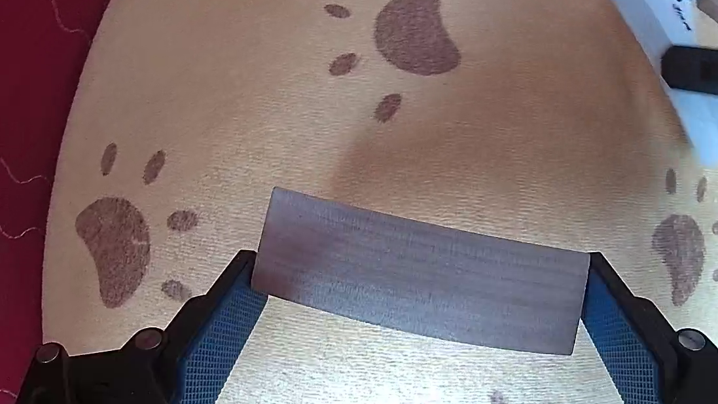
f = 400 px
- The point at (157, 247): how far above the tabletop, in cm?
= 0.0
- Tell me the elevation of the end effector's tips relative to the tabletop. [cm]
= 1.8
